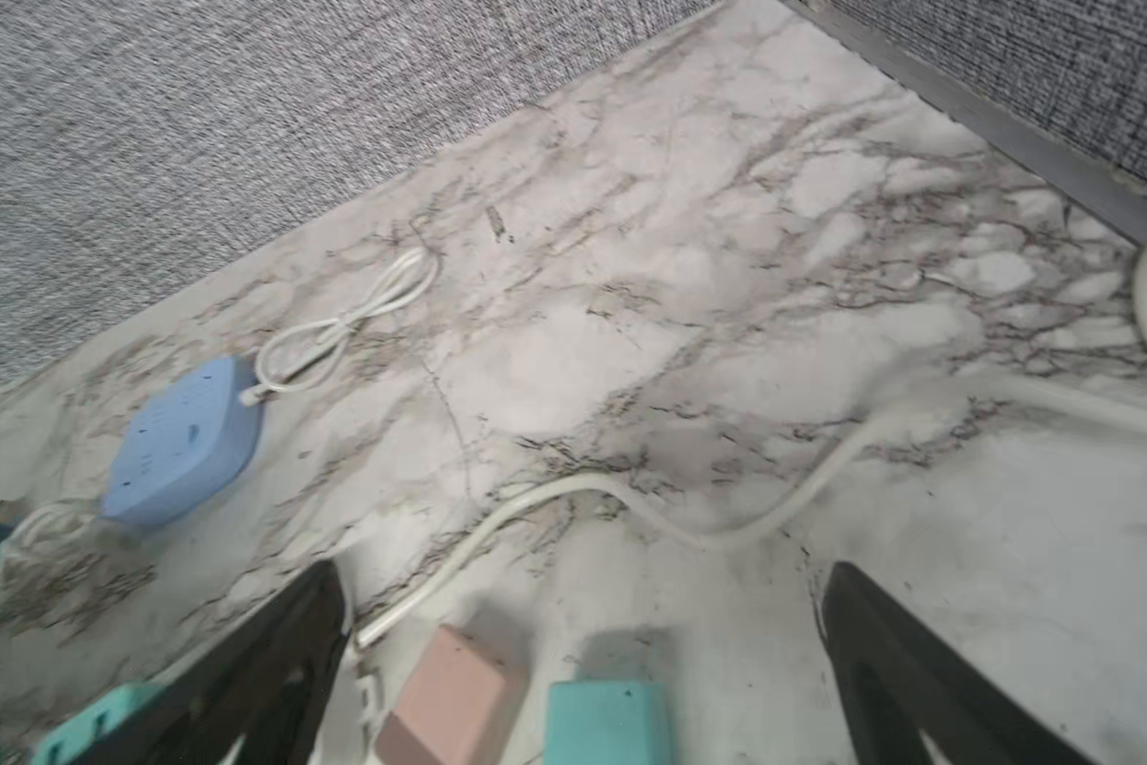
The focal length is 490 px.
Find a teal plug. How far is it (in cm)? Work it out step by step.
Pixel: (609, 720)
Edges: (547, 723), (669, 723)
Size in the image = 669 - 547 = 122 px
Physical size ≈ 4.4 cm
Distance = focal length × physical size / size in the image = 490 × 4.4 / 122 = 17.7 cm
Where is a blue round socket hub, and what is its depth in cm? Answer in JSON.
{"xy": [192, 435], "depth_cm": 33.6}
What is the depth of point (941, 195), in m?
0.27
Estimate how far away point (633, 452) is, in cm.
24.7
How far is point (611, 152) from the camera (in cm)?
39.4
